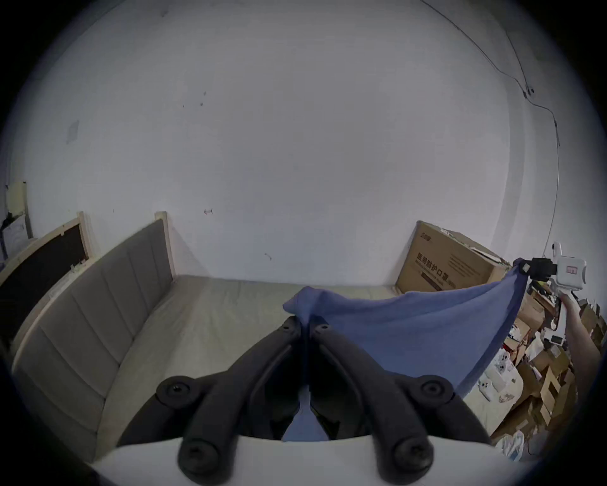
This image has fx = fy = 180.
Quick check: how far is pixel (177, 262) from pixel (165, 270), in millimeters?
124mm
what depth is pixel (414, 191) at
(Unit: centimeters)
94.7cm
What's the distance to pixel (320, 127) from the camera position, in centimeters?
74.4cm
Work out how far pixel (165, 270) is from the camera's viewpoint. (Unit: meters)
0.795m
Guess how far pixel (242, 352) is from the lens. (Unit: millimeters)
578mm
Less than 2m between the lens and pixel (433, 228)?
Yes
